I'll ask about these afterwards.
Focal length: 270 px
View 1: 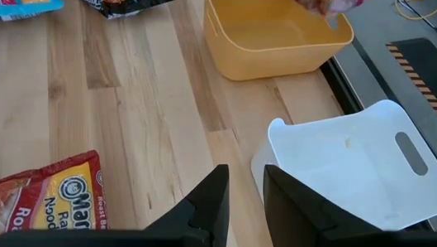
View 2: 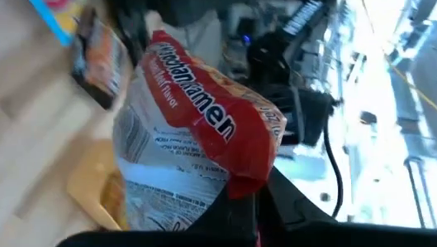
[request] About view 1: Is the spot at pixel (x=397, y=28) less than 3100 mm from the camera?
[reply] yes
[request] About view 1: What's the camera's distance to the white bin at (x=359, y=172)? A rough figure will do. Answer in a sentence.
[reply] The white bin at (x=359, y=172) sits about 365 mm away.
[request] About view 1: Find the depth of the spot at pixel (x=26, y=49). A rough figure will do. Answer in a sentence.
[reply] The camera is 345 mm from the spot at pixel (x=26, y=49).
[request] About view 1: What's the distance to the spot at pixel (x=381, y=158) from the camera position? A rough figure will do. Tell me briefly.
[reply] Somewhere near 363 mm.
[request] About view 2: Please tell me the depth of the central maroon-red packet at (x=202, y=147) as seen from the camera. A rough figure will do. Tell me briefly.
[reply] Around 100 mm.
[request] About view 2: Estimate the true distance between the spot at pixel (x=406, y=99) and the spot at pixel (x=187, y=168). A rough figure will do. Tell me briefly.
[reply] Roughly 4178 mm in a straight line.
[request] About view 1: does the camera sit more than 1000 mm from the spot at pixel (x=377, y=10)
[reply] yes
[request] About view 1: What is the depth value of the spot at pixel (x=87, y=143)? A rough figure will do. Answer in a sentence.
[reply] The spot at pixel (x=87, y=143) sits about 304 mm away.
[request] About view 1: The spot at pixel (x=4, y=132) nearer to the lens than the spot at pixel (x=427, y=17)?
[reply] yes
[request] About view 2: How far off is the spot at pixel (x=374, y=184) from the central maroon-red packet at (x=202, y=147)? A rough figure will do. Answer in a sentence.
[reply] That's roughly 4104 mm.
